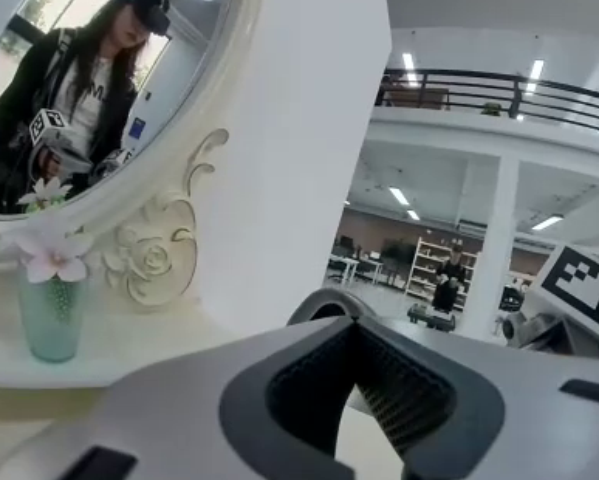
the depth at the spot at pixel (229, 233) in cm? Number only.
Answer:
46
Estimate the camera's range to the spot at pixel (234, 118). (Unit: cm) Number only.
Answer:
37
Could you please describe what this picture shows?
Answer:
A gripper is in the foreground beside an ornate cream-framed mirror and a vase with a flower, with a person wearing a headset reflected in the mirror and a large, bright workspace with an upper level in the background.
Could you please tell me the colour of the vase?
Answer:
The vase is a pale blue-green.
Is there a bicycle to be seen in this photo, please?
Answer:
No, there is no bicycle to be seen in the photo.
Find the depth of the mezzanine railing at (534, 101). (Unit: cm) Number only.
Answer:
168
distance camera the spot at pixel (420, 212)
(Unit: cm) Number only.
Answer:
484
